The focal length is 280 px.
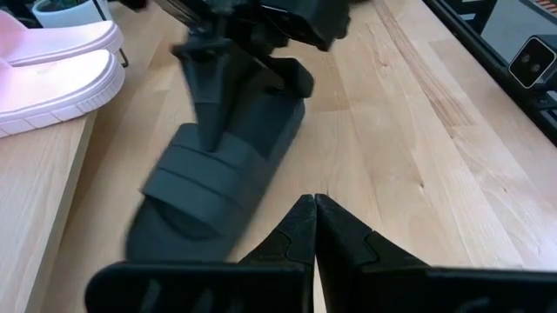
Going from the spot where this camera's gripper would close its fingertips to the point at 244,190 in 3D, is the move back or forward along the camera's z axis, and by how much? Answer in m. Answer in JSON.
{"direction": "forward", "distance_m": 0.097}

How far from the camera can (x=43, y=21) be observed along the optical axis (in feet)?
1.368

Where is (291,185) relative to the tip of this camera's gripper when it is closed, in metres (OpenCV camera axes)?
(-0.001, 0.005, 0.157)

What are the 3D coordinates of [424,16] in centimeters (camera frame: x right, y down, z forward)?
(24.6, -24.8, 47.9)

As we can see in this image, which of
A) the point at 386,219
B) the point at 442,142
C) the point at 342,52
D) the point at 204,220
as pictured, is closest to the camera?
the point at 204,220

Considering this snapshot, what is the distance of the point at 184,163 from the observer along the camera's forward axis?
203mm

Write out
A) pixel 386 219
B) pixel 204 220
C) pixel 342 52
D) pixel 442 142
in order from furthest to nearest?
pixel 342 52
pixel 442 142
pixel 386 219
pixel 204 220

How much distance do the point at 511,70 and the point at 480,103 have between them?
6.0 cm

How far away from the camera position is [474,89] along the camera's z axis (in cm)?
34.0

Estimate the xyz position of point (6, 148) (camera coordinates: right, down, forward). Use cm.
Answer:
(-26.1, -1.2, 26.6)

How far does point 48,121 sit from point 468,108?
0.447 m

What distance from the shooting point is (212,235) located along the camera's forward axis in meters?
0.194

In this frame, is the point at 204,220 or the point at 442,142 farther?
the point at 442,142

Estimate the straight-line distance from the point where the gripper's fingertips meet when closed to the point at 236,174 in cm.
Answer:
10.4

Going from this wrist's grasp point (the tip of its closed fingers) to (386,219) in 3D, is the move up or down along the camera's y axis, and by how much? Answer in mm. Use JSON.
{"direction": "down", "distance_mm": 31}

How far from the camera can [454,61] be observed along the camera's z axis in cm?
38.3

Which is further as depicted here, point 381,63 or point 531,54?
point 381,63

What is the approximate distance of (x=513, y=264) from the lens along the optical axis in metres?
0.205

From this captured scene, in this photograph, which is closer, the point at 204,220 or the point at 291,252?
the point at 291,252

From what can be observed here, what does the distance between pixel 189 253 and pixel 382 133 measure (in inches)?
8.85

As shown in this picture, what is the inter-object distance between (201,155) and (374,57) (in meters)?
0.311

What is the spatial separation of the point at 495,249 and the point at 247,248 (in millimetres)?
192

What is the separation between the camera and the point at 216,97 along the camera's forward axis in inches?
7.69

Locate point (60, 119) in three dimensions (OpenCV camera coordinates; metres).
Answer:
(-0.220, -0.041, 0.277)

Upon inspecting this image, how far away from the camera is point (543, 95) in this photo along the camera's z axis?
12.26 inches

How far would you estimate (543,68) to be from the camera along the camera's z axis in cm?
29.7

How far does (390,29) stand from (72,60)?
444mm
